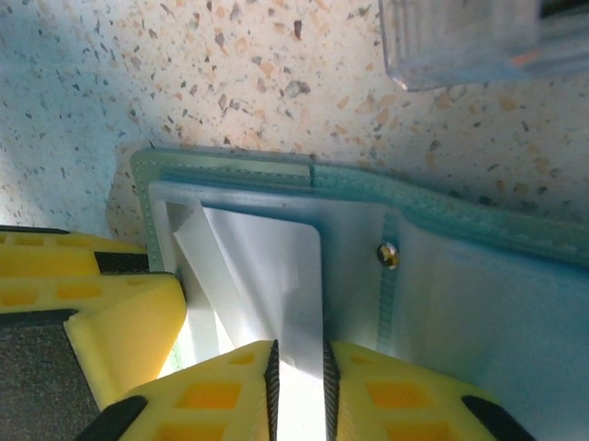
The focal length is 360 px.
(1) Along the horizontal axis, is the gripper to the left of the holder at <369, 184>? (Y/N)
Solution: Y
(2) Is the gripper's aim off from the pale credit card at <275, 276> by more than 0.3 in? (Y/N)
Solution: Y
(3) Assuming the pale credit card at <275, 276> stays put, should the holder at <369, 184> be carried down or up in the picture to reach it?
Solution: Down
